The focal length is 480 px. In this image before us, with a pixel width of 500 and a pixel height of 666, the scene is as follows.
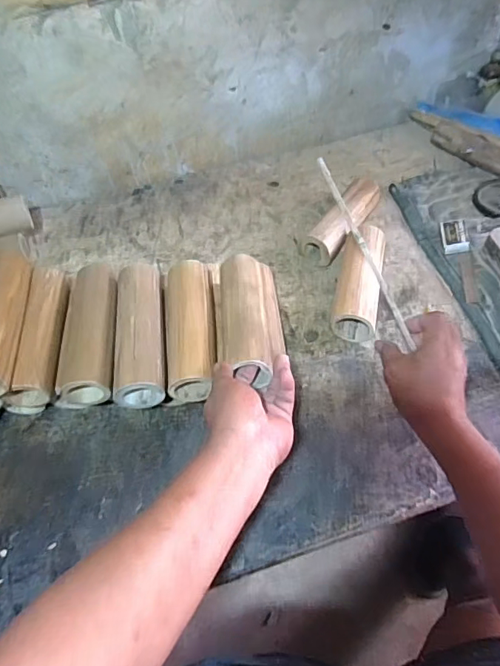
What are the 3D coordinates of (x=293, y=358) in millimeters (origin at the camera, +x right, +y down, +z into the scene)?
(58, 34, 649)

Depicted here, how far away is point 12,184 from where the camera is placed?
826 mm

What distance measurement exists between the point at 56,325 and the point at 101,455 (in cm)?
17.2

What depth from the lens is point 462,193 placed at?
0.817 metres

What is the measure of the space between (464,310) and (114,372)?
1.577 ft

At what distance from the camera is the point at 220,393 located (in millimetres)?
459

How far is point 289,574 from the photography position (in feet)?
3.164

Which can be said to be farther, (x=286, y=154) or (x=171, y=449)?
(x=286, y=154)

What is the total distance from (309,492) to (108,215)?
0.580 m

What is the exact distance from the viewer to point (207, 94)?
0.810 meters

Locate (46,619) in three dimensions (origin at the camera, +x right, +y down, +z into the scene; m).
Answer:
(-0.131, 0.185, 0.313)

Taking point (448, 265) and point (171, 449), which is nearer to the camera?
point (171, 449)

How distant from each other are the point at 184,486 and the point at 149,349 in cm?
20.6

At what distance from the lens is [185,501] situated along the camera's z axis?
1.228 ft

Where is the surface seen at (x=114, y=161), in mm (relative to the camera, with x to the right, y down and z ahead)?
(-240, -303, 857)

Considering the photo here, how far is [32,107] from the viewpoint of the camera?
29.36 inches

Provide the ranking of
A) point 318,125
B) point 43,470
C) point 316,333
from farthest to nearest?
1. point 318,125
2. point 316,333
3. point 43,470

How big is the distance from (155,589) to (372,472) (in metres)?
0.300

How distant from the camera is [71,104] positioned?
2.485ft

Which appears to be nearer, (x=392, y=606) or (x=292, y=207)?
(x=292, y=207)

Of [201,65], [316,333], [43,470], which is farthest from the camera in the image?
[201,65]

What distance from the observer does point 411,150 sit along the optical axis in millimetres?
924

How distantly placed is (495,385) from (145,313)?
0.442 meters
